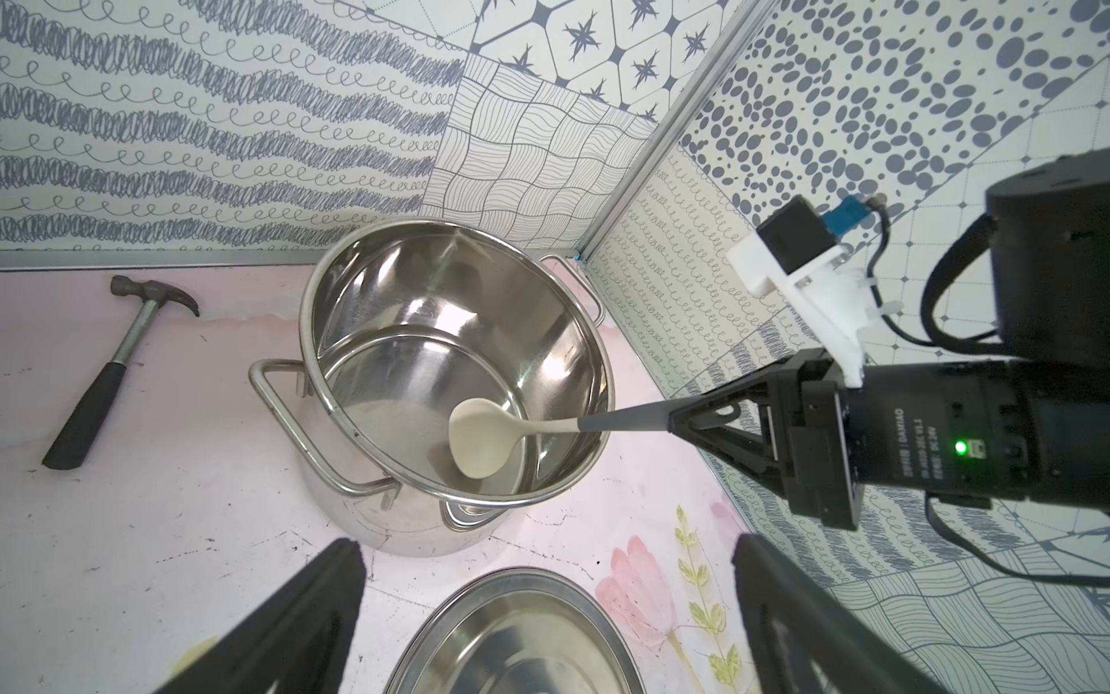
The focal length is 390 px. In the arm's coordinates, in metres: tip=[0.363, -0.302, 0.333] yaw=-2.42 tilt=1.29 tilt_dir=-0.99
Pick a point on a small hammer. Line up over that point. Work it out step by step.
Small hammer: pixel (114, 372)
Going straight down, the gripper lands at: (361, 691)
Gap right in the image ≈ -0.254 m
Gap up in the image ≈ 0.176 m
Image right, in the arm's axes = (cos(yaw), sin(yaw)) = (cos(-2.42), sin(-2.42)) = (-0.751, -0.661)
Image up, in the arm's axes = (-sin(yaw), cos(yaw)) = (0.661, -0.751)
Move = gap right * image right + gap up * image up = -0.254 * (-0.751, -0.661) + 0.176 * (0.661, -0.751) = (0.307, 0.036) m
Target = tip + move = (0.363, -0.302) + (0.307, 0.036) = (0.670, -0.266) m
Distance to move = sqrt(0.307^2 + 0.036^2) = 0.309 m
Lined up to begin with (within 0.02 m)? 0.309 >= 0.02, so no
